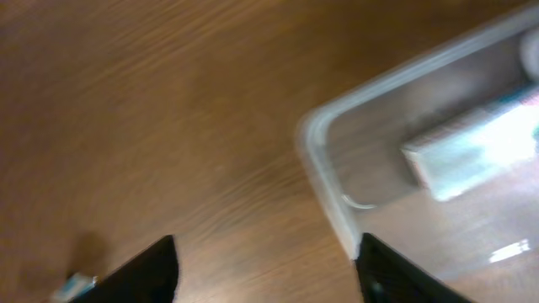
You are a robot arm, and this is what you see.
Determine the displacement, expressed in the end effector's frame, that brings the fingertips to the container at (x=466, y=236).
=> 7.8 inches to the right, 4.9 inches down and 5.4 inches forward.
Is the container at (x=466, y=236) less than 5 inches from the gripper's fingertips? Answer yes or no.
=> No.
